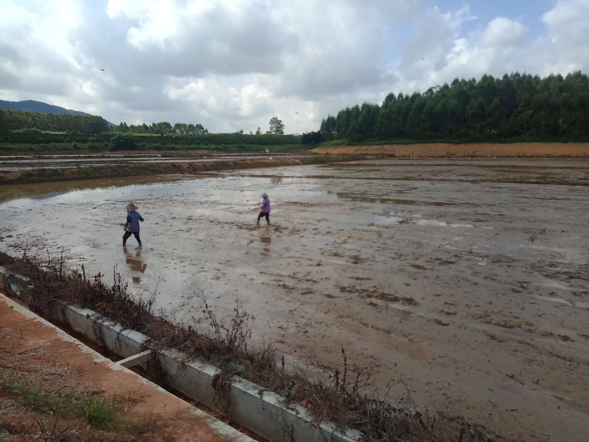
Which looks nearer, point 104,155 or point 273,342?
point 273,342

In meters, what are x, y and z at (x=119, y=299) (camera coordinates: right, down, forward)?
(-2.41, 1.08, 5.14)

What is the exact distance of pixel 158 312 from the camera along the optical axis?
19.0 ft

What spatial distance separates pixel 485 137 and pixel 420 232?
217 feet

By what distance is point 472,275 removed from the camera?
6.87 metres

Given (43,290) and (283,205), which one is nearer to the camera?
(43,290)

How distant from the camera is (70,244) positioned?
32.4 ft

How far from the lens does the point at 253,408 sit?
344cm

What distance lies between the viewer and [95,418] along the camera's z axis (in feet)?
9.59

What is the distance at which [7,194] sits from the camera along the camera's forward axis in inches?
784

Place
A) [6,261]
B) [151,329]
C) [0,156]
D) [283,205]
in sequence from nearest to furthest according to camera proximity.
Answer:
[151,329]
[6,261]
[283,205]
[0,156]

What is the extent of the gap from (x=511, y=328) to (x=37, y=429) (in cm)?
524

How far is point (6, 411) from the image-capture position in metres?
2.86

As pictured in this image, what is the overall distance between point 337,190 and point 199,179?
40.0 feet

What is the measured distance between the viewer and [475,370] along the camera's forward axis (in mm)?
4102

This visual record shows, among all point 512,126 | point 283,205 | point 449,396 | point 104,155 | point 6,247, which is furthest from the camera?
point 512,126

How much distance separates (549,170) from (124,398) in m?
35.9

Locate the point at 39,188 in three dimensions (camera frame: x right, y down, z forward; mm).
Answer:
(-15507, -2005, 22812)

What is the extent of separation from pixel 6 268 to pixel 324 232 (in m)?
7.22

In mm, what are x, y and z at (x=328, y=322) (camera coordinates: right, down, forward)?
(481, 1432, 5297)

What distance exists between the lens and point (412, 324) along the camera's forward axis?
5.15 metres

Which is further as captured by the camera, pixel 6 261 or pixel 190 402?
pixel 6 261

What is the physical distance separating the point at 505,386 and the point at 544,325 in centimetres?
169
